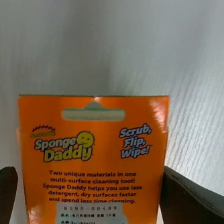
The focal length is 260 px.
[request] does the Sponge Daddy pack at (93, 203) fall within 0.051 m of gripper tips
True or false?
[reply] True
